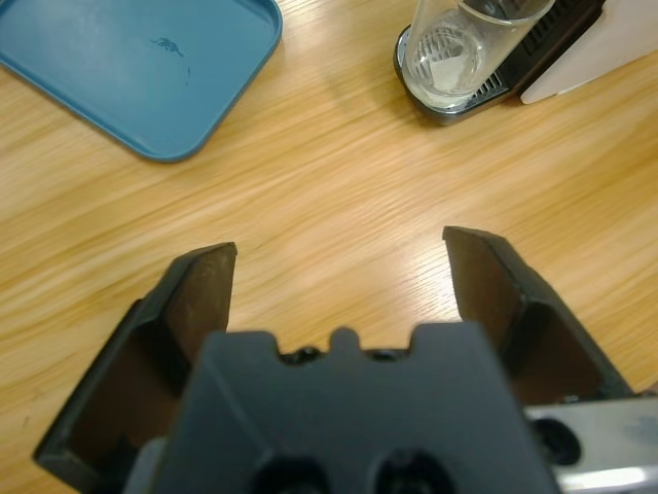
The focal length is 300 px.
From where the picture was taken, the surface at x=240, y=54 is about 10 in away.
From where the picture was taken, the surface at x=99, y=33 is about 10 in away.
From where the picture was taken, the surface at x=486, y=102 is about 10 in away.
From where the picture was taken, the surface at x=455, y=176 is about 10 in away.
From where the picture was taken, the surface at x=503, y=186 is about 10 in away.
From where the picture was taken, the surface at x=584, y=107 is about 11 in away.
